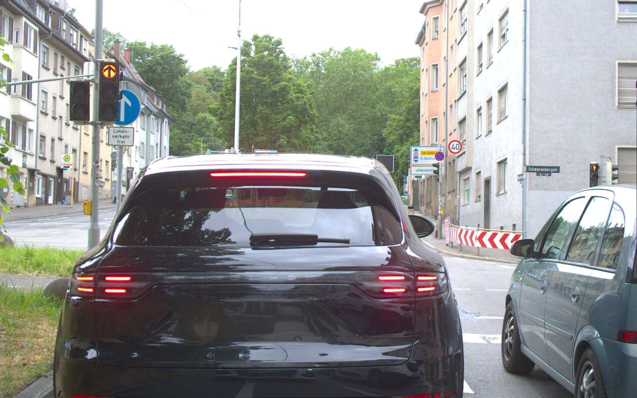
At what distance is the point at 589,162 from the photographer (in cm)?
3600

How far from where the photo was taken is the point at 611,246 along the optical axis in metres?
7.03

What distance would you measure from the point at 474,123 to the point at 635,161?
17.0 metres

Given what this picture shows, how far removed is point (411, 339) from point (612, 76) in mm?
32726

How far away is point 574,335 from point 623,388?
582 millimetres

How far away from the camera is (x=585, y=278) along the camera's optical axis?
7376 millimetres

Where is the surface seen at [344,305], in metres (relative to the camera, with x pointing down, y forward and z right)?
(0.47, 4.84, 0.12)

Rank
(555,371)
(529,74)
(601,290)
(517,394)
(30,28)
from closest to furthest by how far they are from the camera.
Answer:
(601,290), (555,371), (517,394), (529,74), (30,28)

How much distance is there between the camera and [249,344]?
485 centimetres

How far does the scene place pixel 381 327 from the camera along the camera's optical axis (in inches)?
195

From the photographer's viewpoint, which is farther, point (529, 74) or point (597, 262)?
point (529, 74)

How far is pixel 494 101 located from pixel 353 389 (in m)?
42.7

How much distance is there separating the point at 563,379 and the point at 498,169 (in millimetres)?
38073

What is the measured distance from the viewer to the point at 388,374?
4936 millimetres

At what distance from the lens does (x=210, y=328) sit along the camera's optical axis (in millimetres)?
4913

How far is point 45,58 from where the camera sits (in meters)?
70.1

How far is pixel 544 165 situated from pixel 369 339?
105ft

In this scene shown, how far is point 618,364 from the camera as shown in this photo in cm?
633

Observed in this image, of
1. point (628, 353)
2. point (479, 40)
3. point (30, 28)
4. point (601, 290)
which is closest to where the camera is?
point (628, 353)

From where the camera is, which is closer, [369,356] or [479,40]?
[369,356]

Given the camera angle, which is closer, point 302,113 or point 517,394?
point 517,394

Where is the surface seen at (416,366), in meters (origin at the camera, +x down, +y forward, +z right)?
(0.74, 4.94, 0.43)

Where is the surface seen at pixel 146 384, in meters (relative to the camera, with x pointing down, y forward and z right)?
(0.82, 4.96, -0.74)
